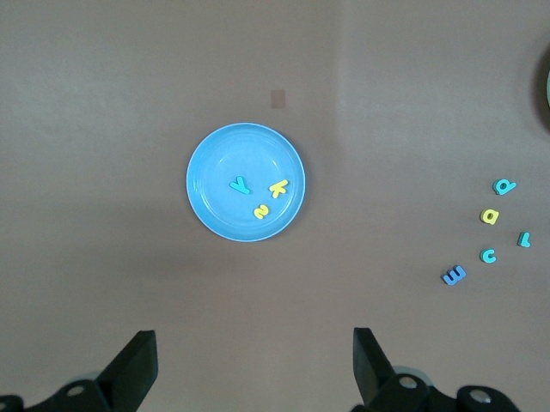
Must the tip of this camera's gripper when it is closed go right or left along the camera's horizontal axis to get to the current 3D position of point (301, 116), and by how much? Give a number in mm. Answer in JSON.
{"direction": "right", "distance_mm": 50}

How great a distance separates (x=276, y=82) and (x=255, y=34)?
0.270 feet

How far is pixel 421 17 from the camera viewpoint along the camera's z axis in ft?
1.744

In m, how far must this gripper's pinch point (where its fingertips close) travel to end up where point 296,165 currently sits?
0.415

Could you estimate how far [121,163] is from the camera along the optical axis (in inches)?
22.57

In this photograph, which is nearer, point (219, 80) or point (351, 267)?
point (219, 80)

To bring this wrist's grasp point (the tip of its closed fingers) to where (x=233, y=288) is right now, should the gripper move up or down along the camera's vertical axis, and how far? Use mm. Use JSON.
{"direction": "down", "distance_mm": 82}

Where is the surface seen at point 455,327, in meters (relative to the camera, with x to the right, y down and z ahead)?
(0.332, 0.220, 0.616)

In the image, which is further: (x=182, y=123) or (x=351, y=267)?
(x=351, y=267)

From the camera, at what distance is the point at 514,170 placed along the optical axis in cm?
57.0

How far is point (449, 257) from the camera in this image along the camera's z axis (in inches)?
23.43

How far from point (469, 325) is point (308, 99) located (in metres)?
0.508

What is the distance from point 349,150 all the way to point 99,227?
0.461 metres

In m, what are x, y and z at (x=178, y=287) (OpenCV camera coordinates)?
(-0.182, 0.143, 0.608)

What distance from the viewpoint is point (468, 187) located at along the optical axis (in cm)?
57.5

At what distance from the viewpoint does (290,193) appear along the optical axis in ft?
1.865

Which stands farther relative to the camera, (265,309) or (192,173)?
(265,309)

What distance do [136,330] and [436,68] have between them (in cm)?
70.5

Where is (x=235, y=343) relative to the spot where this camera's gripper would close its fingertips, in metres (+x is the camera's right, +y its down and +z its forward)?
(-0.068, 0.190, 0.460)

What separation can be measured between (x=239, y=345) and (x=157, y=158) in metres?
0.374

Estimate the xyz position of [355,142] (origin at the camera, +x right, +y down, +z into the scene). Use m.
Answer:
(0.132, -0.114, 0.565)

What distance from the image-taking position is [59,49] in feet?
1.785

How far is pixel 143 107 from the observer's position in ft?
1.831

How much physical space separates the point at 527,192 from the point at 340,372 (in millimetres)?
467

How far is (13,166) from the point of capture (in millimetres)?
575
